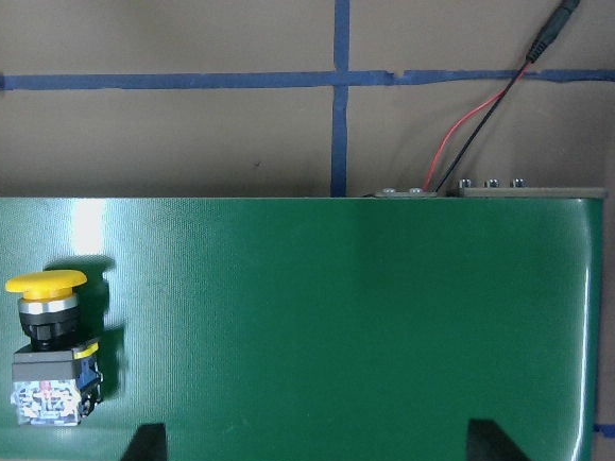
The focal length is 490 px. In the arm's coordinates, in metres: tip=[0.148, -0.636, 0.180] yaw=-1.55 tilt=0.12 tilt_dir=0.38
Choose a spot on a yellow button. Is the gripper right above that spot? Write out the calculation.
Yellow button: at (52, 286)
Going straight down, the gripper lands at: (308, 360)
Gap right in the image ~ -0.133 m
Gap up in the image ~ 0.045 m
Image right, in the arm's axes = (cos(yaw), sin(yaw)) = (cos(-1.55), sin(-1.55)) = (0.021, -1.000)
Image up, in the arm's axes = (-sin(yaw), cos(yaw)) = (1.000, 0.021)
Move = gap right * image right + gap up * image up = -0.133 * (0.021, -1.000) + 0.045 * (1.000, 0.021) = (0.042, 0.134) m
Target = tip + move = (0.148, -0.636) + (0.042, 0.134) = (0.190, -0.502) m
Length of the move = sqrt(0.042**2 + 0.134**2) = 0.140 m
Lined up (within 0.02 m)? 0.140 >= 0.02, so no
